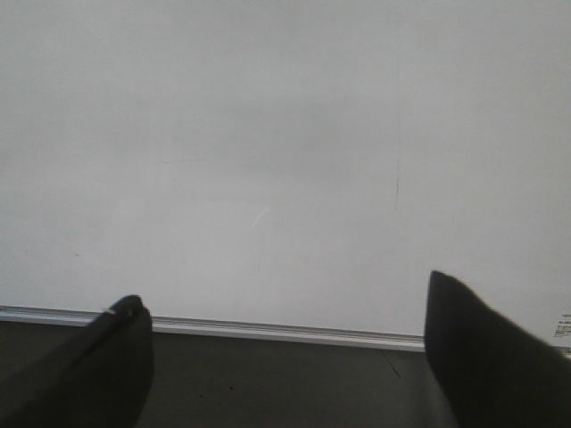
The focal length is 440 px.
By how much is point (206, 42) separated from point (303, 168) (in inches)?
4.36

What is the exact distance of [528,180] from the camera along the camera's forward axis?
0.322 meters

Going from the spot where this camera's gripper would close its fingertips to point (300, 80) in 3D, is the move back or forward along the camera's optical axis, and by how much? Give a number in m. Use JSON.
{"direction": "forward", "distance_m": 0.185}

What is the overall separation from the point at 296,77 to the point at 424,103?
0.293ft

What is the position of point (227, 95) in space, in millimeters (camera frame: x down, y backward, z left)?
(-76, -310, 39)

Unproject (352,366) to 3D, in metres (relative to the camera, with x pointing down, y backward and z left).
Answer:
(0.385, -1.047, -0.166)

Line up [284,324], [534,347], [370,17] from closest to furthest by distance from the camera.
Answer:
[534,347] → [370,17] → [284,324]

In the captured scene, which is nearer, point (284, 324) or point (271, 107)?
point (271, 107)

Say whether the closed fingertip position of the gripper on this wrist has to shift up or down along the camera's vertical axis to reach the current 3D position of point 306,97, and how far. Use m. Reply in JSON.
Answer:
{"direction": "up", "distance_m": 0.106}

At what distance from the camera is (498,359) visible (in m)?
0.082

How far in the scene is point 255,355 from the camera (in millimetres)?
1064

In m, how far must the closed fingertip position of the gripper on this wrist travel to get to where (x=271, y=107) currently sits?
0.219

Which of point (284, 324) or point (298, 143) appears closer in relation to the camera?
point (298, 143)

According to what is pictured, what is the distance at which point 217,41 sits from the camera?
0.963 feet

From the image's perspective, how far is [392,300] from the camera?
378 mm

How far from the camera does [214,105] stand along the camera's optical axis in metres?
0.314

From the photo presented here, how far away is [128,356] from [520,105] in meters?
0.296

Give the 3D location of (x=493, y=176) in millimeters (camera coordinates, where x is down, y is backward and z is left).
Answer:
(-20, -322, -154)

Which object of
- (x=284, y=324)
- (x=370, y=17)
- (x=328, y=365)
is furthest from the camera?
(x=328, y=365)

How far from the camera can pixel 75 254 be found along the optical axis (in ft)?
1.255

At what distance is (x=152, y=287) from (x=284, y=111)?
199mm

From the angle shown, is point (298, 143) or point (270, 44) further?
point (298, 143)

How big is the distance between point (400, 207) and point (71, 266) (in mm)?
285

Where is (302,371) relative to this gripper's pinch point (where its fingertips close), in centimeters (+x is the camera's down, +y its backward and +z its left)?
(36.4, -92.7, -4.2)

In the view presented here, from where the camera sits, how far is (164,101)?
0.315m

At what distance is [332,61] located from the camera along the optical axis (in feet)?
0.965

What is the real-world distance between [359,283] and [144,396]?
11.11 inches
